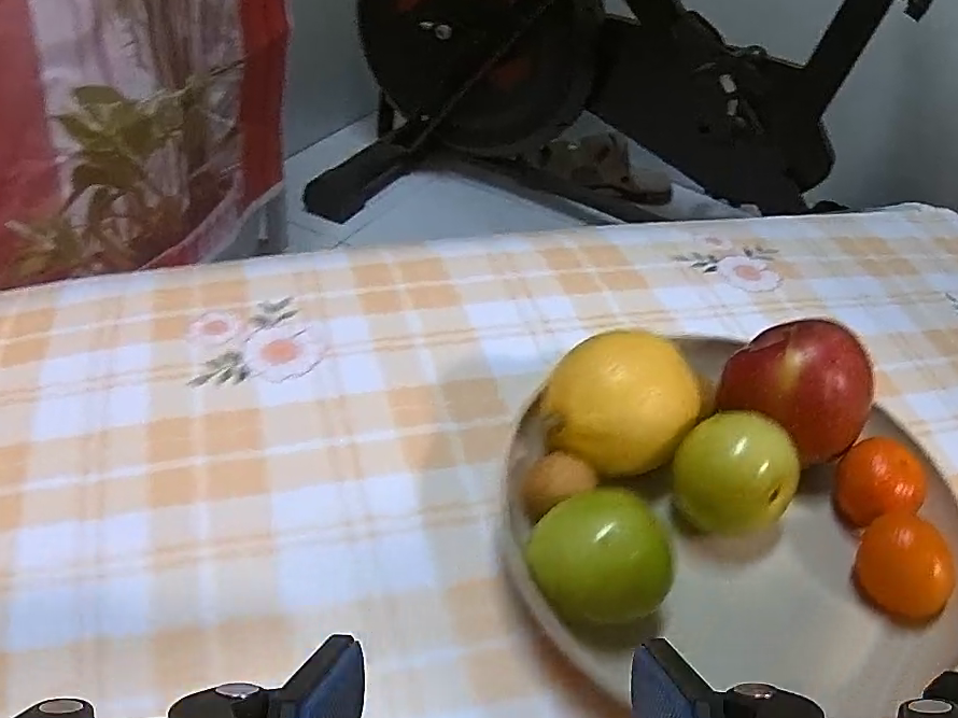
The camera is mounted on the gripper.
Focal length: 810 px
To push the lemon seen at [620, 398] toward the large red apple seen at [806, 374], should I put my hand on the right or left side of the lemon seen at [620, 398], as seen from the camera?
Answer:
left
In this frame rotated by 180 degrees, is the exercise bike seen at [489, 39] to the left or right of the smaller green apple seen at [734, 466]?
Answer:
right
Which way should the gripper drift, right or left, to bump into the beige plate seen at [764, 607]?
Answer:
right
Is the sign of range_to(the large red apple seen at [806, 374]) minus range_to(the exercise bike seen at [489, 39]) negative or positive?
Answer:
negative
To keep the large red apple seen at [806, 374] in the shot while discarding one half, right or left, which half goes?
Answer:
left
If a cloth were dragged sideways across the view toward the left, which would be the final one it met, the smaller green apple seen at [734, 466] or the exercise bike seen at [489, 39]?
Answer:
the exercise bike
